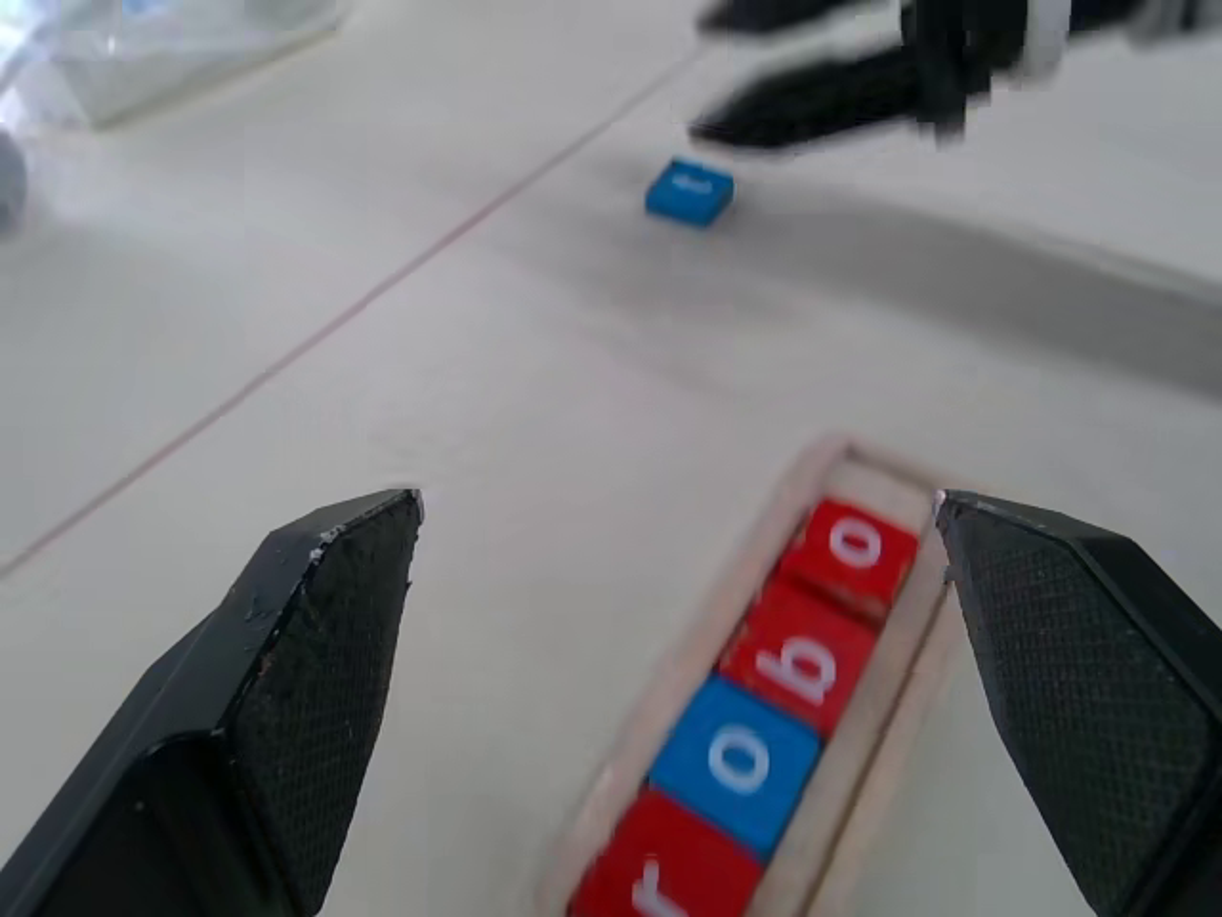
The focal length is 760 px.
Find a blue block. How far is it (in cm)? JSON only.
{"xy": [688, 193], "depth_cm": 32.6}
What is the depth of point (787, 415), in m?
0.256
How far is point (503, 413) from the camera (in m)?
0.256
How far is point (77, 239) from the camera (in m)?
0.322
